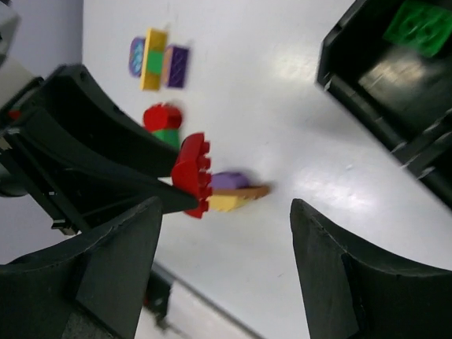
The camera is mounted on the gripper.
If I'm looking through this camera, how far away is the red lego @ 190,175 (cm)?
approx. 21.6 centimetres
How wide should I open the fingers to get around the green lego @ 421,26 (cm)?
approx. 4.8 centimetres
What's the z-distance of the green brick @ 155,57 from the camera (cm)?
approx. 47.4 centimetres
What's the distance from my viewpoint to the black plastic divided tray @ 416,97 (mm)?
approx. 293 millimetres
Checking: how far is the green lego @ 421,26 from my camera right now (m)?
approx. 0.265 metres
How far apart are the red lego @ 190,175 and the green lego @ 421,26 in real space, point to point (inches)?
approx. 9.3 inches
